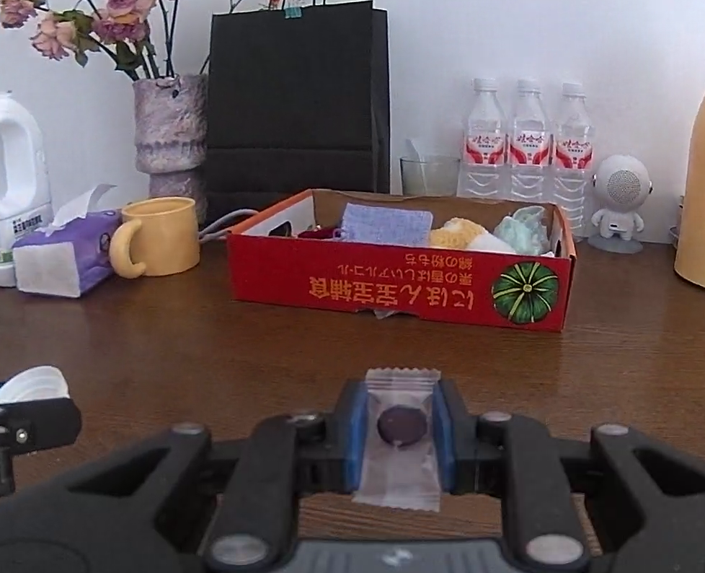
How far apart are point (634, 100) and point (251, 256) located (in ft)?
1.91

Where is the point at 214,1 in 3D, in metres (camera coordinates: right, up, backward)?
(-0.240, 0.470, -0.784)

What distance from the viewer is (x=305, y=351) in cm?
44.0

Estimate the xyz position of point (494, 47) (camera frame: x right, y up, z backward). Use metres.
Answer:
(0.202, 0.345, -0.702)

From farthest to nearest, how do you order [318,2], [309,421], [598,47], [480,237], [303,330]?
[318,2]
[598,47]
[480,237]
[303,330]
[309,421]

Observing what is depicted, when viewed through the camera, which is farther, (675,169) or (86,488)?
(675,169)

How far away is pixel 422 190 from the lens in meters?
0.76

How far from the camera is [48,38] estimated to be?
626 mm

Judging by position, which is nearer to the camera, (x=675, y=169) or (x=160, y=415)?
(x=160, y=415)

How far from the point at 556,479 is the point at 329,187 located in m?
0.67

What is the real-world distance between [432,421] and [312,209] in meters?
0.62

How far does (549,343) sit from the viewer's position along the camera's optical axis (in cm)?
43.7

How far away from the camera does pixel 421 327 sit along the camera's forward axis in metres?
0.48

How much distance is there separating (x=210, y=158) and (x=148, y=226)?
0.674 ft

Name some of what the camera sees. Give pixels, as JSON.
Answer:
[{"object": "clear wrapped candy", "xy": [401, 431]}]

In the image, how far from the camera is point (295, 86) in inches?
27.26

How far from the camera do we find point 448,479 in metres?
0.09

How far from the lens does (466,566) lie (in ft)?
0.18
